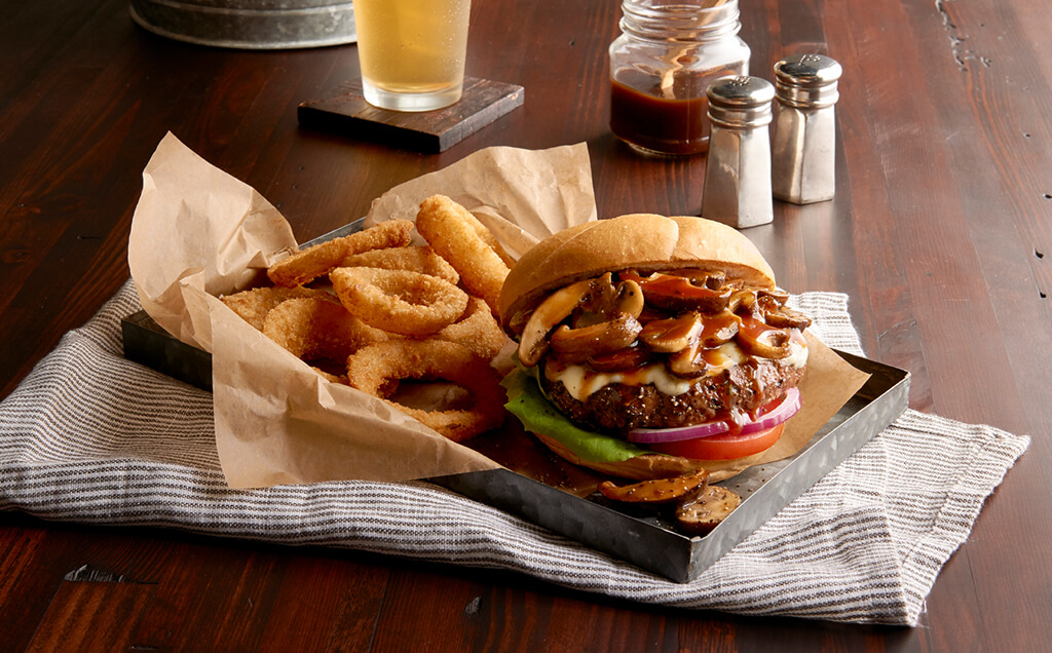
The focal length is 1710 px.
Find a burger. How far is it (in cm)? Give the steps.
Position in the image: (651, 346)
Edge pixels: (499, 318), (802, 374)
Size in the image = √((802 − 499)² + (374 − 318)²) = 308 px
Actual size ≈ 12.5 cm
Depth = focal length × actual size / size in the image = 1710 × 12.5 / 308 = 69.4 cm
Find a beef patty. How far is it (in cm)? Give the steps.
Position in the image: (677, 407)
Edge pixels: (564, 414), (797, 382)
Size in the image = √((797 − 564)² + (414 − 382)²) = 235 px
Actual size ≈ 9.4 cm
Depth = focal length × actual size / size in the image = 1710 × 9.4 / 235 = 68.4 cm
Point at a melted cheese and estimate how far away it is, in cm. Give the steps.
Position in the image: (656, 372)
Edge pixels: (550, 380), (805, 352)
Size in the image = √((805 − 550)² + (380 − 352)²) = 257 px
Actual size ≈ 10.4 cm
Depth = focal length × actual size / size in the image = 1710 × 10.4 / 257 = 69.2 cm
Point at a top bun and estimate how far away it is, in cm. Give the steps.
Position in the image: (628, 254)
Edge pixels: (509, 274), (750, 241)
Size in the image = √((750 − 509)² + (274 − 241)²) = 243 px
Actual size ≈ 10.2 cm
Depth = focal length × actual size / size in the image = 1710 × 10.2 / 243 = 71.8 cm
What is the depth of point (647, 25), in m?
1.00
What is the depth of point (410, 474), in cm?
67.6
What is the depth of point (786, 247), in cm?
91.8
